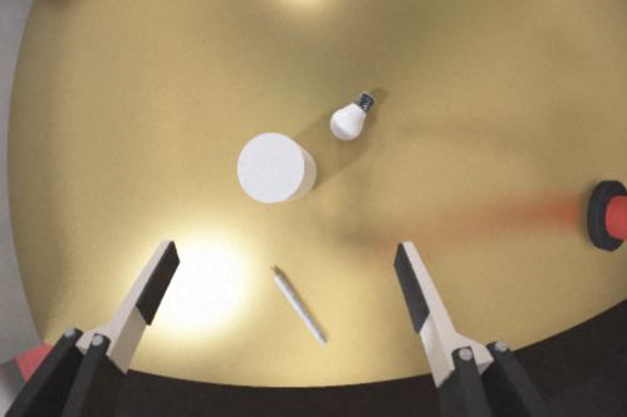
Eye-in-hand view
Q: How far left or right should I steer the arm to line up with the bulb? Answer in inches.
A: Right: 2.1 inches.
Q: I need to center on pixel (556, 84). Shift left or right?
A: Right.
Q: Tell me which is closer to the gripper: the pen or the cylinder.
A: The cylinder.
Q: lateral/vertical alignment correction for pixel (576, 84)
Answer in inches.
A: Right: 13.9 inches / up: 4.3 inches.
Q: Hey, is pixel (293, 29) within 15 inches of your fingertips right now?
A: Yes.
Q: Along the gripper's pointing direction, how far is the fingertip plane from the bulb? Answer in inches.
A: 6.0 inches.
